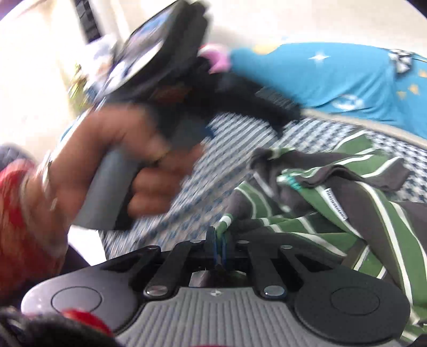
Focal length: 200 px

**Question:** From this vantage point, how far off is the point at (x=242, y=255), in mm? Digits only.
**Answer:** 90

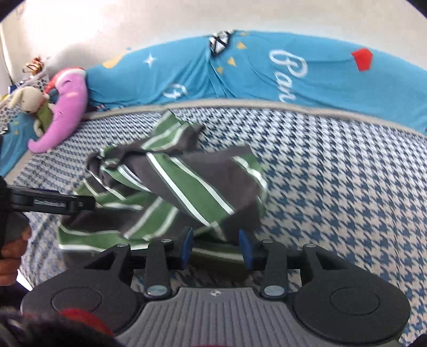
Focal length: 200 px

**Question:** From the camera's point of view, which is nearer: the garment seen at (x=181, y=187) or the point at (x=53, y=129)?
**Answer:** garment seen at (x=181, y=187)

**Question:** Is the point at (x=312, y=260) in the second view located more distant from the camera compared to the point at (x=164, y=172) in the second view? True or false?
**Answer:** False

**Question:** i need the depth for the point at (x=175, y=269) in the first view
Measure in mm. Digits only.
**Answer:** 71

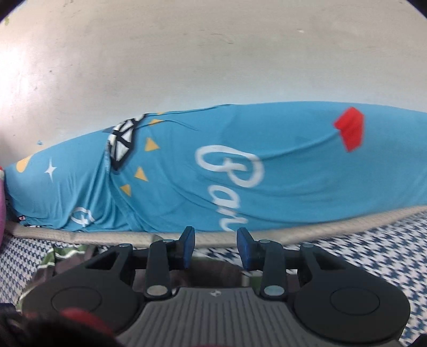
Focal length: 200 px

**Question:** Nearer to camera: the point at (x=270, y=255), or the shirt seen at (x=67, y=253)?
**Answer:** point at (x=270, y=255)

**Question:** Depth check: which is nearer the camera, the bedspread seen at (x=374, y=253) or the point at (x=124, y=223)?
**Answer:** bedspread seen at (x=374, y=253)

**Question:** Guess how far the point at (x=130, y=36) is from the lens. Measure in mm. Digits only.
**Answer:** 255

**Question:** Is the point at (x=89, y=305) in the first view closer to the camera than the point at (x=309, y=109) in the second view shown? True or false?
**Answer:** True

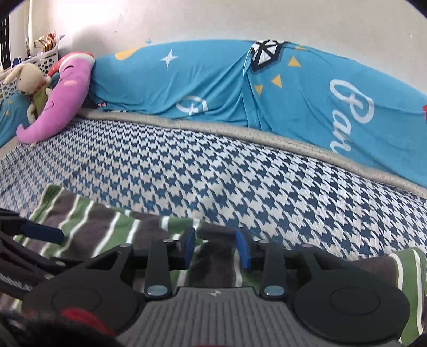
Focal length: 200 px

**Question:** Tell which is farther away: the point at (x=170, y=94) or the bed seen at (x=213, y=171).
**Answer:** point at (x=170, y=94)

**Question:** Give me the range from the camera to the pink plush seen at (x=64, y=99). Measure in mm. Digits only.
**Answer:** 362

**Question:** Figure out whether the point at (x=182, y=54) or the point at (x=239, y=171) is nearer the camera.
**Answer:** point at (x=239, y=171)

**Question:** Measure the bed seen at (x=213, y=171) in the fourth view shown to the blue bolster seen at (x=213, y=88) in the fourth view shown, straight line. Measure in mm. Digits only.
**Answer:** 177

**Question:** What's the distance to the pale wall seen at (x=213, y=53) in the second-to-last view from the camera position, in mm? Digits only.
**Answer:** 270

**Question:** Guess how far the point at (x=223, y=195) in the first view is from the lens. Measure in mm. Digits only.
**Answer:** 274

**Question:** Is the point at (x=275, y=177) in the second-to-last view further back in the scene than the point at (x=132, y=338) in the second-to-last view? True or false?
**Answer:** True

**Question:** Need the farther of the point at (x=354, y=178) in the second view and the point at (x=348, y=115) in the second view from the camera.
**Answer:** point at (x=348, y=115) in the second view

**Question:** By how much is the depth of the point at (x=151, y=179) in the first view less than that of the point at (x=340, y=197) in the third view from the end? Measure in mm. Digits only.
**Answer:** 105

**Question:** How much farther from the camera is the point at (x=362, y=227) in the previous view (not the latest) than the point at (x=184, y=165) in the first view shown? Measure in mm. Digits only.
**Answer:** 87

